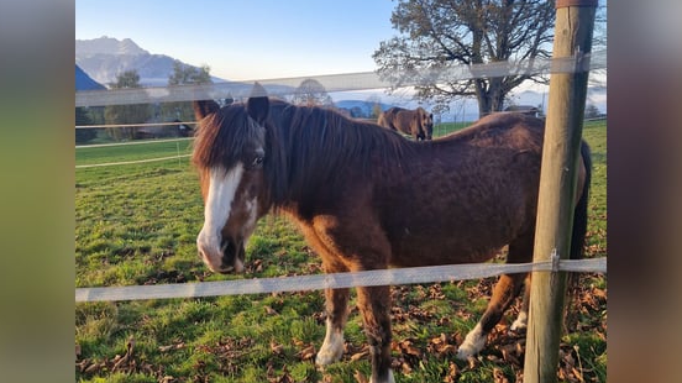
Judging by eye, the brown pony at <374, 204> is 1.9 m from the camera.
